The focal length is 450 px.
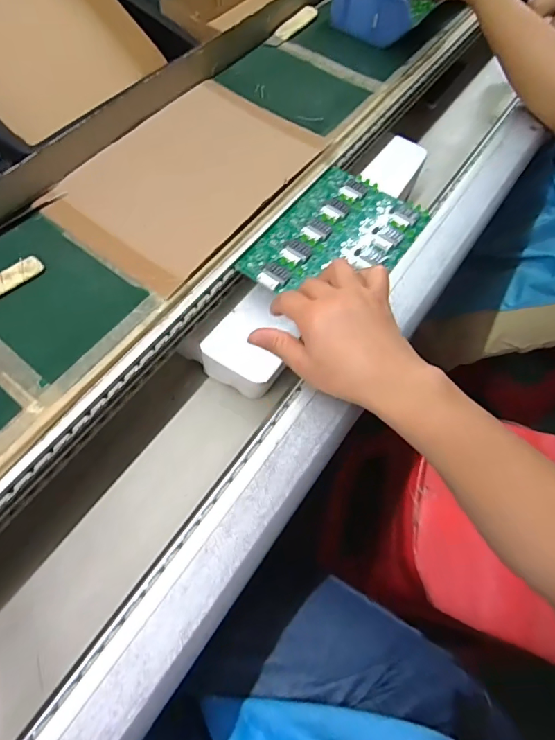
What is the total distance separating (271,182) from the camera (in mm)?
468

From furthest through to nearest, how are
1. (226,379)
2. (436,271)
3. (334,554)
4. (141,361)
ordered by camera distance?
(334,554), (226,379), (436,271), (141,361)

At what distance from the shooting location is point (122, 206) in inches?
17.88

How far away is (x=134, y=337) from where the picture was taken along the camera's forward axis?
38.7 centimetres

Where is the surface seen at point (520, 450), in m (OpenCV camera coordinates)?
(0.159, 0.051, 0.314)

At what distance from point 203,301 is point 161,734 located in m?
0.41

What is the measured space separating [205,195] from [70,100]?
0.24 m

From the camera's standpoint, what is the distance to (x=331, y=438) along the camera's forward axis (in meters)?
0.37

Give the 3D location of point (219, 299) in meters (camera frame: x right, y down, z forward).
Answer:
(-0.061, -0.075, 0.458)

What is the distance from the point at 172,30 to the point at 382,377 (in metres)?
0.56

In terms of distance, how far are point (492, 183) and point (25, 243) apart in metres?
0.50

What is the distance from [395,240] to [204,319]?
21.3 cm

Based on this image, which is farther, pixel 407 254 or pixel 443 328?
pixel 443 328

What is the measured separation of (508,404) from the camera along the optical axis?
1.20 m

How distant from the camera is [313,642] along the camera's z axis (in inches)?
18.08

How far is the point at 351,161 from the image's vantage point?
546 millimetres

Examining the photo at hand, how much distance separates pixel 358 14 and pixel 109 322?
55.4cm

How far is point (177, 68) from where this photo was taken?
1.603 ft

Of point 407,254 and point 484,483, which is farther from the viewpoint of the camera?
point 407,254

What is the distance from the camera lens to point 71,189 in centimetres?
44.9

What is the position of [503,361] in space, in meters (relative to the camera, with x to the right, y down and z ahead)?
(0.551, -0.029, 1.146)

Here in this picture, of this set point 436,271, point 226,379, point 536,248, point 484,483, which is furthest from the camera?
point 536,248

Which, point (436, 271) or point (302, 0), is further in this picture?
point (302, 0)
